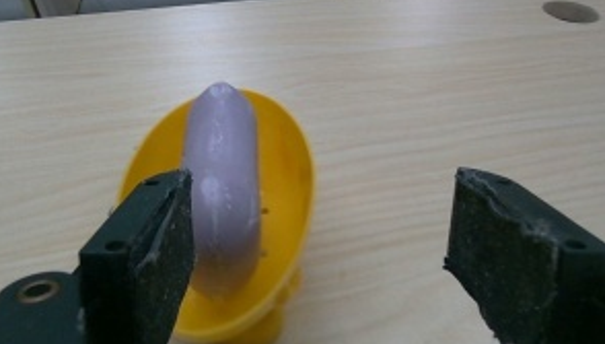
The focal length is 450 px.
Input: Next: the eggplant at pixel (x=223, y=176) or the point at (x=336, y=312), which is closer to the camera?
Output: the eggplant at pixel (x=223, y=176)
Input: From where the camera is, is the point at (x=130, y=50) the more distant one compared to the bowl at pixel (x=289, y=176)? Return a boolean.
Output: true
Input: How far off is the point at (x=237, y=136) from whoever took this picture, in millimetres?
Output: 171 millimetres
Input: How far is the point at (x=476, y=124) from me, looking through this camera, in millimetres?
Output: 312 millimetres
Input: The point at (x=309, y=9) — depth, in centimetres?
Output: 44.1 centimetres
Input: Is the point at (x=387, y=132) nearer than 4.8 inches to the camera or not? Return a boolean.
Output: false
